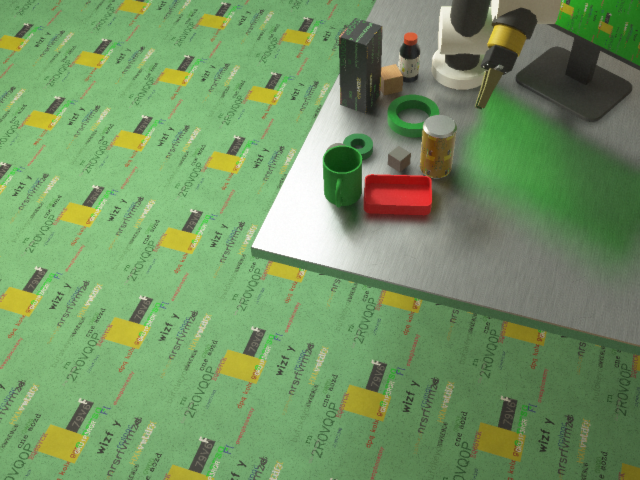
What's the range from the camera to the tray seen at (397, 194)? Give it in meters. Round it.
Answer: It's roughly 1.6m from the lens.
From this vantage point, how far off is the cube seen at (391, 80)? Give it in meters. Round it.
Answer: Somewhere near 1.8m.
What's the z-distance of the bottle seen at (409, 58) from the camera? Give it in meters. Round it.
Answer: Somewhere near 1.8m.
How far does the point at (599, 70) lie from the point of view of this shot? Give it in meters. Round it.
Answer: Roughly 1.9m from the viewpoint.
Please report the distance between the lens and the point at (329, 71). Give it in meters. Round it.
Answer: 2.9m, roughly.
